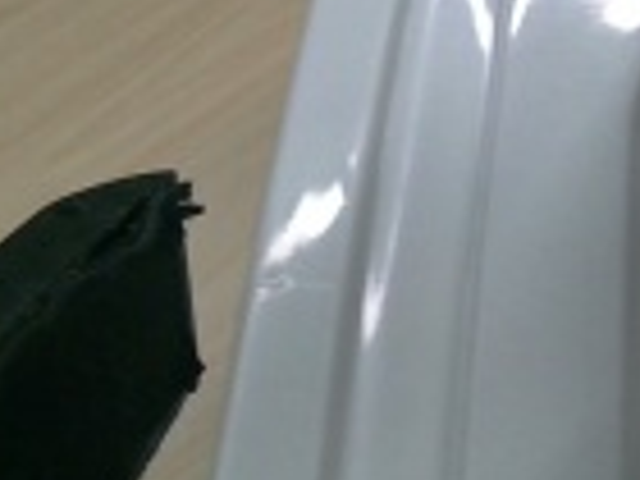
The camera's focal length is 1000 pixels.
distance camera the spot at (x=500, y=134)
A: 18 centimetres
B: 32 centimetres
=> A
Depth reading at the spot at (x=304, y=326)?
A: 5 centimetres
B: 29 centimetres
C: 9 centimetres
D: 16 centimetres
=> D
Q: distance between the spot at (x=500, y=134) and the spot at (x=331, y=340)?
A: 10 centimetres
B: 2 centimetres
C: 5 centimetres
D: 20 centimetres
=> C
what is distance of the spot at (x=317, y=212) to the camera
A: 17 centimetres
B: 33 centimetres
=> A
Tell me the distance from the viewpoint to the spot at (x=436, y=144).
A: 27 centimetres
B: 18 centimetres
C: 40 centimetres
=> B
